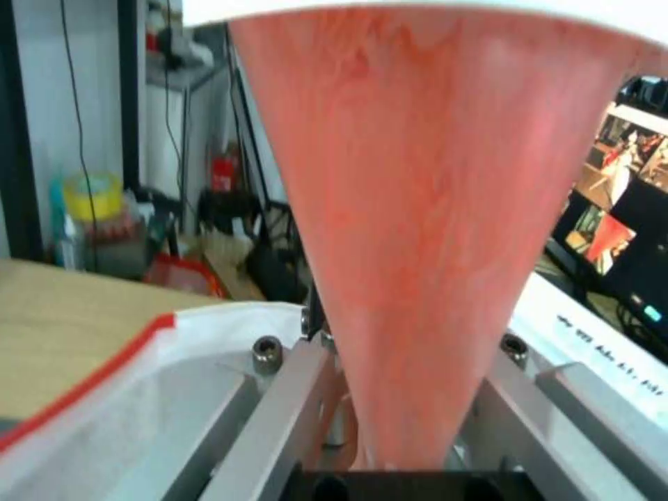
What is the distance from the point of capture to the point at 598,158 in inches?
47.55

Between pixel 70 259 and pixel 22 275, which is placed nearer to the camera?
pixel 22 275

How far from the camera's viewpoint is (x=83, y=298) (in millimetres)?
566

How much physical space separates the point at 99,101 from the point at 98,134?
0.230 feet

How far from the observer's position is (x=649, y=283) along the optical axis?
977 mm

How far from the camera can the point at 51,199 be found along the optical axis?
78.9 cm

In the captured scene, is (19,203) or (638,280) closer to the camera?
(19,203)

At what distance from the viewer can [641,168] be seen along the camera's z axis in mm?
1068

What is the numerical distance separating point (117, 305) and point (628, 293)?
53.14 inches

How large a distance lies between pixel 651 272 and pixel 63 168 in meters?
1.617

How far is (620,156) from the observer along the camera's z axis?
114.0 centimetres

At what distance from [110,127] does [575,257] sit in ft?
5.249

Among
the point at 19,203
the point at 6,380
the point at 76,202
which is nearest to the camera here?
the point at 6,380

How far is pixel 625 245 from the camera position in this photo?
1.056m

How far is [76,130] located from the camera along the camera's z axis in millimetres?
860

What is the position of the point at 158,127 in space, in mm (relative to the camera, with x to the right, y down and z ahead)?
(-777, -412, 1471)

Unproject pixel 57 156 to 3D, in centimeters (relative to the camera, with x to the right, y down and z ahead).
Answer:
(-67.1, -17.4, 80.3)

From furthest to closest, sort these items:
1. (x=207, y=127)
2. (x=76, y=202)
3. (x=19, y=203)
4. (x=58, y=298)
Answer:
1. (x=207, y=127)
2. (x=76, y=202)
3. (x=19, y=203)
4. (x=58, y=298)

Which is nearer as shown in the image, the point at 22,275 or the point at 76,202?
the point at 22,275

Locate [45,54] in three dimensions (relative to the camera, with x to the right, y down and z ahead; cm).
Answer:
(-63.0, -32.3, 72.4)

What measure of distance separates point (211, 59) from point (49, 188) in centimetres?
135.8

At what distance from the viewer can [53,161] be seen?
0.793 metres
